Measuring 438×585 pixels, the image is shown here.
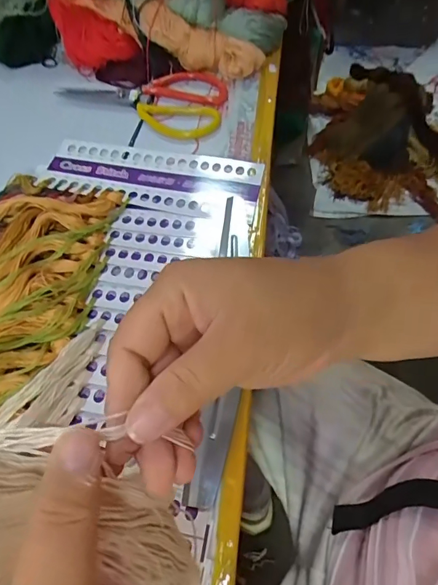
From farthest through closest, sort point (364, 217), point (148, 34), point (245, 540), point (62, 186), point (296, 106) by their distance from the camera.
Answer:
point (364, 217) → point (296, 106) → point (245, 540) → point (148, 34) → point (62, 186)

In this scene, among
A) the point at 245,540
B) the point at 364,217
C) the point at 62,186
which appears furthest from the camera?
the point at 364,217

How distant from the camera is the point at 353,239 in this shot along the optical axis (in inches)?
45.62

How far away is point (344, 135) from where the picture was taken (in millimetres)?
1264

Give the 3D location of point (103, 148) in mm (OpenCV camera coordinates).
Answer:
(-135, -168, 505)

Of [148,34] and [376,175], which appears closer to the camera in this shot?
[148,34]

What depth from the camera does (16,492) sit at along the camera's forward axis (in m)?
0.151

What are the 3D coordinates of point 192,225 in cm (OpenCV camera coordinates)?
(-2.7, -7.1, 45.3)

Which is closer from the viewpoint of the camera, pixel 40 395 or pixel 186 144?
pixel 40 395

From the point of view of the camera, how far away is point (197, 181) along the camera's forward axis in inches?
18.88

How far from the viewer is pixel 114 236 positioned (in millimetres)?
447

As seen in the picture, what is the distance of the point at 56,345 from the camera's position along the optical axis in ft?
1.246

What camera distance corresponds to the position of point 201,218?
45.6cm

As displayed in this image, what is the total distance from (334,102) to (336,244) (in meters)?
0.502

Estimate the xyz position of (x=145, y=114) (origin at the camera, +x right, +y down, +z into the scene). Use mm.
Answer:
(-89, -217, 526)

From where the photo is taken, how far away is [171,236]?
0.446 metres

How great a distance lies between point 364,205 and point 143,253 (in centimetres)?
91.6

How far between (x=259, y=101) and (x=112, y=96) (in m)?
0.182

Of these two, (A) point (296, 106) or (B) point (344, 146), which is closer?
(A) point (296, 106)

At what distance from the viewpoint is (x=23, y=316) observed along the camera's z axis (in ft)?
1.244

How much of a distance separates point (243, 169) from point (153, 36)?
0.224m

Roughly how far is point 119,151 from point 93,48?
0.167m

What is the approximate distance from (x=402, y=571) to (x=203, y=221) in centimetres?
33.9
